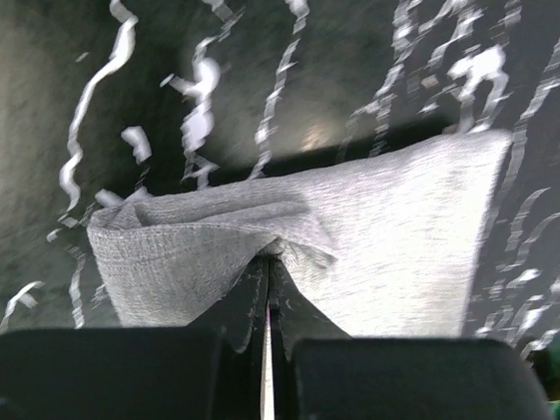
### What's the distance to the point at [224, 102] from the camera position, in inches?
5.1

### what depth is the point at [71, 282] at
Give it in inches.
5.3

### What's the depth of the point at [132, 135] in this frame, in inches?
4.8

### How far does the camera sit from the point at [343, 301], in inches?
7.1

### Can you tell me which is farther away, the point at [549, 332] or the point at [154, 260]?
point at [549, 332]

